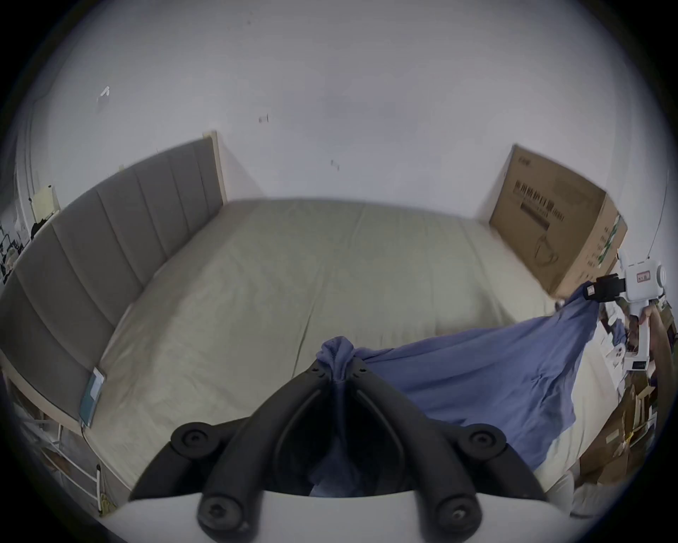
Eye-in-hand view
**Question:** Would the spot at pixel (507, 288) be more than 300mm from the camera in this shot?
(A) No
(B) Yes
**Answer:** (B) Yes

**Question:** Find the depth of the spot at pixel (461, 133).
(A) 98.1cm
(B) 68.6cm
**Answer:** (B) 68.6cm

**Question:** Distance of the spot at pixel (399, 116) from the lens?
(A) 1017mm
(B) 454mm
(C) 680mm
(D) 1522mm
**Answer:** (C) 680mm

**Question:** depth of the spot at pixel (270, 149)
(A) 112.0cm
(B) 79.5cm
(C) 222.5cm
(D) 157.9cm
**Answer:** (B) 79.5cm

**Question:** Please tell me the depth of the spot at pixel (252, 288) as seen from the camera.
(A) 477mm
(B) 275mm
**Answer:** (A) 477mm

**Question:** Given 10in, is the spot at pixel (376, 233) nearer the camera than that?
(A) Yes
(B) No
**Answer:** (B) No

